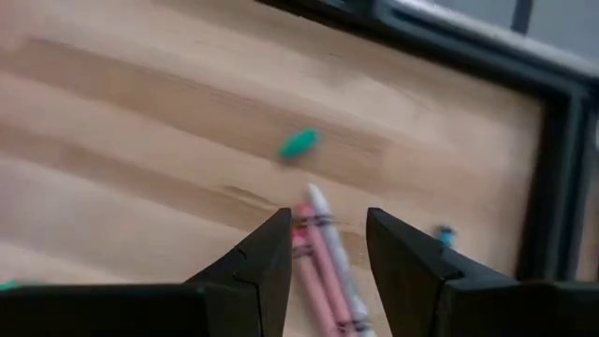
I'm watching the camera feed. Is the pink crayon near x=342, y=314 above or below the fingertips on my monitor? below
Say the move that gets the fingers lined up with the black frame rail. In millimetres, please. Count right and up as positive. (+36, +74)
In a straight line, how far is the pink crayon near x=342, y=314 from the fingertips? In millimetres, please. 89
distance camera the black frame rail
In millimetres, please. 180
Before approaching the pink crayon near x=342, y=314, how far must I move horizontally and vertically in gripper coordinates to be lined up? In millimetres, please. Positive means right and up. (+10, -81)
